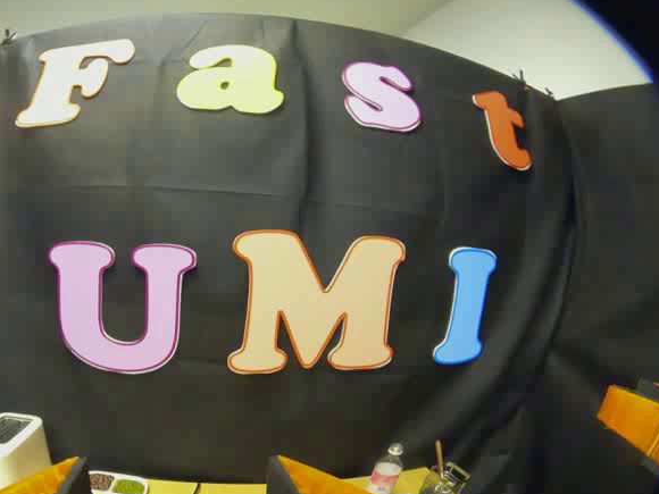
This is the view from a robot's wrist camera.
sensor-to-pixel (x=402, y=269) distance: 730 millimetres
pixel (x=58, y=273) z distance from camera: 523 millimetres
pixel (x=60, y=438) depth (from camera): 478 millimetres
pixel (x=315, y=170) depth from viewpoint: 686 millimetres
depth to pixel (x=177, y=294): 581 millimetres
distance from pixel (x=163, y=391) to pixel (x=315, y=170): 552 millimetres
